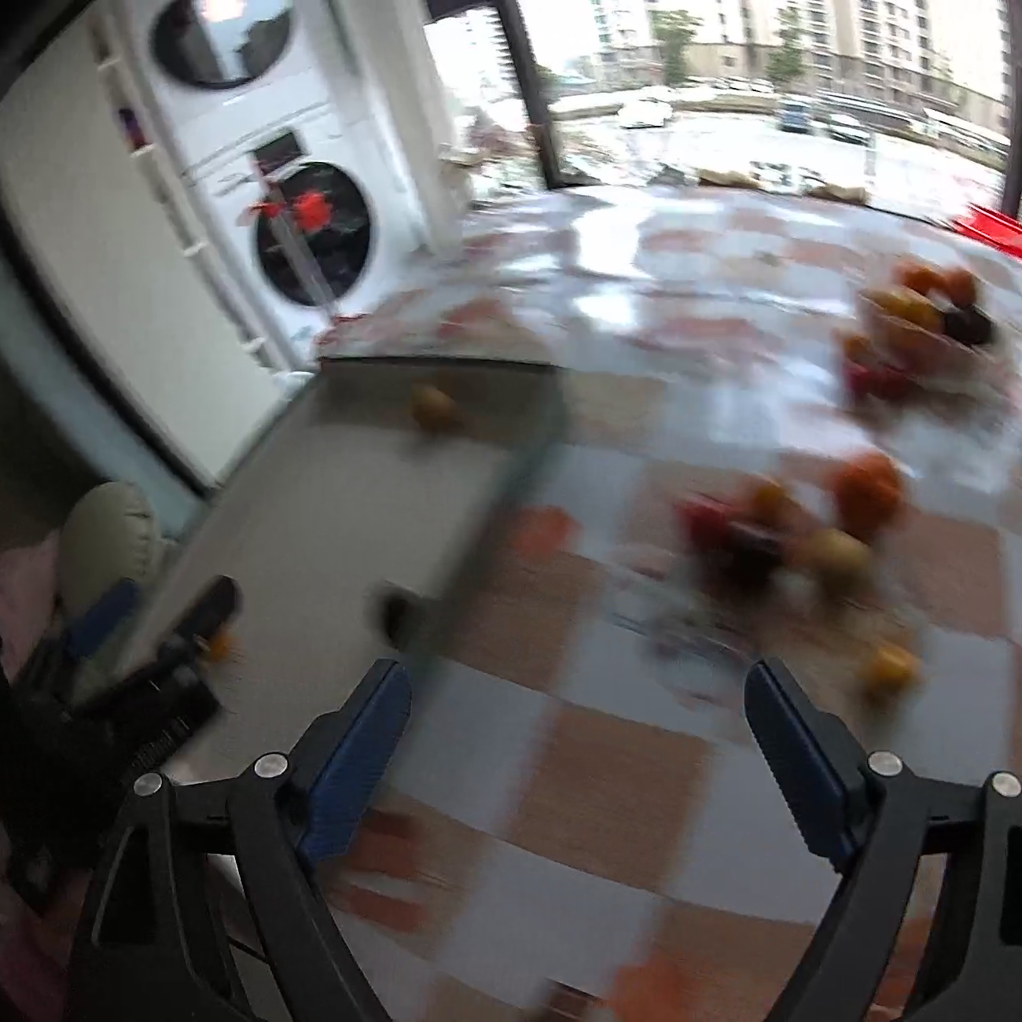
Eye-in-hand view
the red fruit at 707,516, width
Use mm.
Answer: 22 millimeters
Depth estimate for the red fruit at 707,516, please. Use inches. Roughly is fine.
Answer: 8 inches
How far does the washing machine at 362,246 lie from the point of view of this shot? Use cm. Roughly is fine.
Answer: 129 centimeters
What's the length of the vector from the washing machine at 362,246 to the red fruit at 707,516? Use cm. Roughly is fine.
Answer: 164 centimeters
